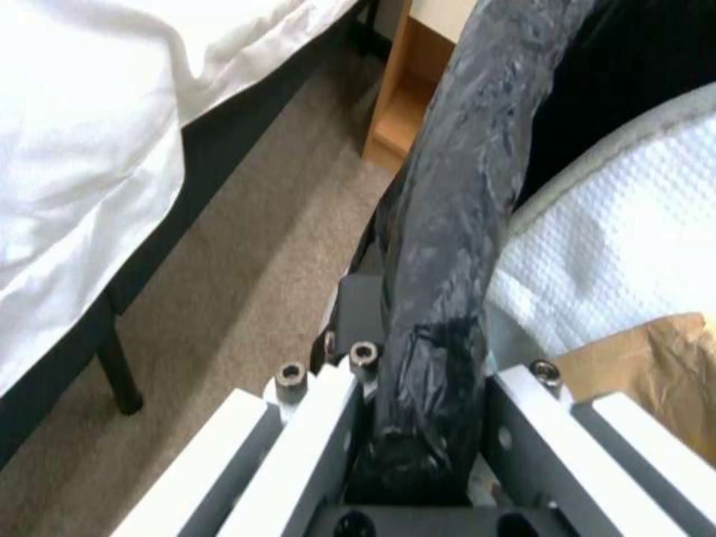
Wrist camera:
Q1. Estimate the distance that separates the trash bin near x=456, y=224 and pixel x=476, y=176. [millimetres] Number only.
A1. 10

Q2. From the camera's point of view, is the trash bin near x=456, y=224 more than 150mm away? Return a boolean.
A2. False

Q3. What's the extra depth of pixel x=102, y=413 beyond pixel x=482, y=208 in millimetres? Number only.
A3. 406

Q4. Which is closer to the camera if you compare pixel x=183, y=430 and pixel x=476, y=176?
A4. pixel x=476, y=176

